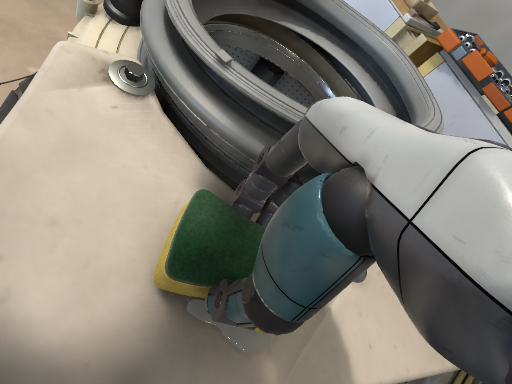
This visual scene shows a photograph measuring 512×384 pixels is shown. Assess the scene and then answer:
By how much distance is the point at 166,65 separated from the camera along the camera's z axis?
259 mm

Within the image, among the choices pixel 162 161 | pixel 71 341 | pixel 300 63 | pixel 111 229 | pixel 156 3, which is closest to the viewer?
pixel 71 341

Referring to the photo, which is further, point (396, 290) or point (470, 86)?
point (470, 86)

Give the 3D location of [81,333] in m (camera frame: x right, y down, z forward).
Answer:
(-0.093, 0.076, 0.162)

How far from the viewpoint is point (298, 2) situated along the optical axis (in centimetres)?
51.5

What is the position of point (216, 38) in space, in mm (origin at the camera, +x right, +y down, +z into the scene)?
(-62, -239, 471)

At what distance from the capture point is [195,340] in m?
0.191

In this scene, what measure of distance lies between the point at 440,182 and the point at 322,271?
0.046m

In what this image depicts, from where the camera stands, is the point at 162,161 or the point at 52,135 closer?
the point at 52,135

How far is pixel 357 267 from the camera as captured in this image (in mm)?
99

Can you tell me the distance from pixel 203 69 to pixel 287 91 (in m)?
0.436

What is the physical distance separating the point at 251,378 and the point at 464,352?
0.167 meters

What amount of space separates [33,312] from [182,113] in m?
0.188

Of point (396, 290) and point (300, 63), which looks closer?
point (396, 290)

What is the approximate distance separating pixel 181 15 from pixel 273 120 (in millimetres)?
114

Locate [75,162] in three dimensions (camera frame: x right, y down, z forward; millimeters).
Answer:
(-120, -20, 201)

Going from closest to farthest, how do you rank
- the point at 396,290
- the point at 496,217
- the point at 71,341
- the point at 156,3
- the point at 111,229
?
the point at 496,217, the point at 396,290, the point at 71,341, the point at 111,229, the point at 156,3

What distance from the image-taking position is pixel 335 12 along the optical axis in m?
0.489

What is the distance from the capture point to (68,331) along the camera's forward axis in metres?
0.159

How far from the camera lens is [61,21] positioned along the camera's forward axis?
1.274 m

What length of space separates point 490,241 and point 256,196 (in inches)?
6.19

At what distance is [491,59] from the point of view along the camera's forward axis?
111.2 centimetres

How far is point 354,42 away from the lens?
53.6 cm
